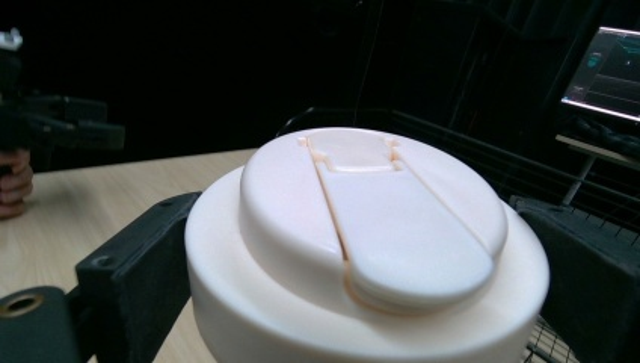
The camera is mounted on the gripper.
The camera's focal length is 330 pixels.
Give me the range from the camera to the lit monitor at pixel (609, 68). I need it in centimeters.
Around 148.9 cm
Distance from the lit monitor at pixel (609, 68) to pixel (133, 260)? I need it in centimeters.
Around 203.8 cm
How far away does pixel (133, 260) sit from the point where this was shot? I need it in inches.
Around 2.5 in
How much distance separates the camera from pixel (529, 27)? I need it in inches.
Around 70.2 in
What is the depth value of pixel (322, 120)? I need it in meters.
Around 1.767 m
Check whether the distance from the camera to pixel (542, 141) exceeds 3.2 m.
No
